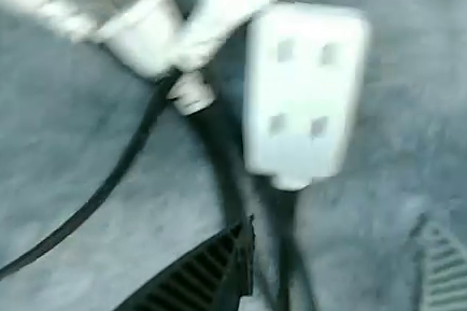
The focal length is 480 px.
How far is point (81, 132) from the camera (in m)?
0.186
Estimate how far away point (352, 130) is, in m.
0.171
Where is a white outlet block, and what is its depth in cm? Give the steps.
Pixel: (307, 48)
Endpoints: (299, 188), (311, 5)
Apparent span = √((311 - 299)² + (188 - 5)²) = 183 px
True span ≈ 6.3 cm
Distance = focal length × true span / apparent span = 480 × 6.3 / 183 = 16.5 cm
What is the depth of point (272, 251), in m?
0.190
